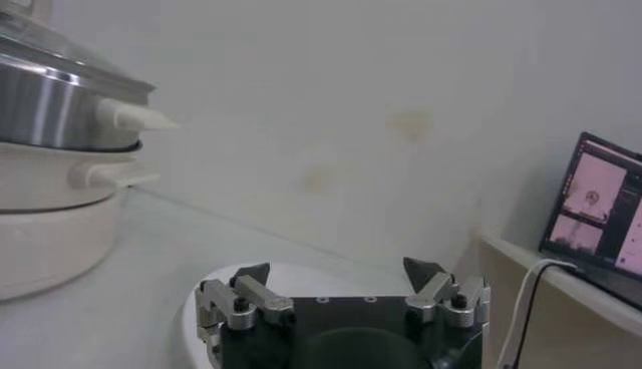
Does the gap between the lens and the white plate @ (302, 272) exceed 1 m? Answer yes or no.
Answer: No
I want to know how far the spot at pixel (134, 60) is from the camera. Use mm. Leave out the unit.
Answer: 652
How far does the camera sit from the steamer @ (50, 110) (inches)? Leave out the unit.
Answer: 10.2
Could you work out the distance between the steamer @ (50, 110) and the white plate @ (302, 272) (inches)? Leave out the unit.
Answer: 14.8
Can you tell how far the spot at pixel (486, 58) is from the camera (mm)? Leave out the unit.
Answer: 670
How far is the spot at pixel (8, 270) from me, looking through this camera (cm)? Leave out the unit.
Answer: 28.0
